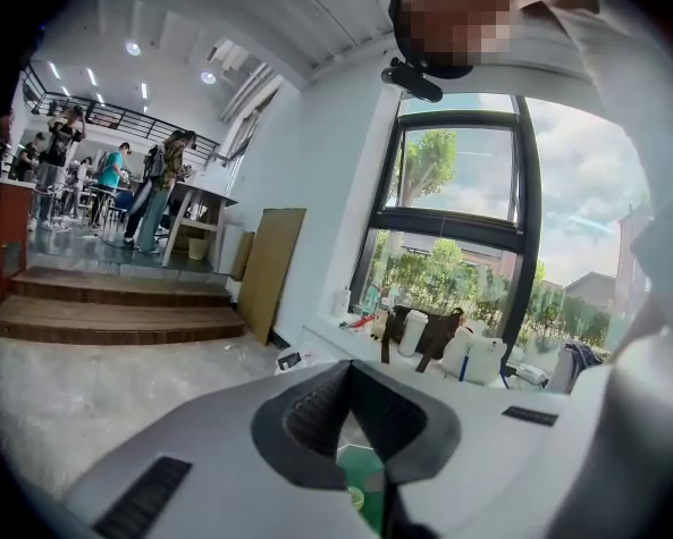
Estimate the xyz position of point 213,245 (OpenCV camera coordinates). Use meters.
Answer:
(-1.459, -0.292, 1.816)

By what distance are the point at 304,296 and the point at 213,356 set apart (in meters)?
0.67

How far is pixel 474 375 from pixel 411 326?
0.32 metres

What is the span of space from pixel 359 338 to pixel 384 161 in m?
1.14

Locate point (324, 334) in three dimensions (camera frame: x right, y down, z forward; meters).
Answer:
(-0.070, 0.351, 0.894)

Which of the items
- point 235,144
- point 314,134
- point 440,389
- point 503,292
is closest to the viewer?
point 440,389

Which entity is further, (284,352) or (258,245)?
(258,245)

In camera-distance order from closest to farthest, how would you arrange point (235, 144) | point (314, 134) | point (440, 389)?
1. point (440, 389)
2. point (314, 134)
3. point (235, 144)

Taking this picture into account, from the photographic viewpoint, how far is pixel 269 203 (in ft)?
4.84

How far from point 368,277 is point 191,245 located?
2.25 m

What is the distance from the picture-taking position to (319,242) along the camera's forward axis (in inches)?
39.27

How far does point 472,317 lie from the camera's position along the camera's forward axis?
73.0cm

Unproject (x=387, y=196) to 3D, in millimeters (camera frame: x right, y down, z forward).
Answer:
(337, -490, 1074)

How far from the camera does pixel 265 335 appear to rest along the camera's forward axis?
1.15 m

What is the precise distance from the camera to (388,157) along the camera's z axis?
1.06 metres

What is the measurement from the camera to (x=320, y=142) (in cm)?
113.9

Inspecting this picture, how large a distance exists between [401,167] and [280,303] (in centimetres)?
130.5

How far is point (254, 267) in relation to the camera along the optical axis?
55.29 inches

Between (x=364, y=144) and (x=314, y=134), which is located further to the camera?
(x=314, y=134)

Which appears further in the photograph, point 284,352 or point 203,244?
point 203,244

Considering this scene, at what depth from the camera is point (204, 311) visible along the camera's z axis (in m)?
1.13

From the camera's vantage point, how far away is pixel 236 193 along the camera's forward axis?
2192mm

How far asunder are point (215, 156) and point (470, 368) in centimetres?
622.7
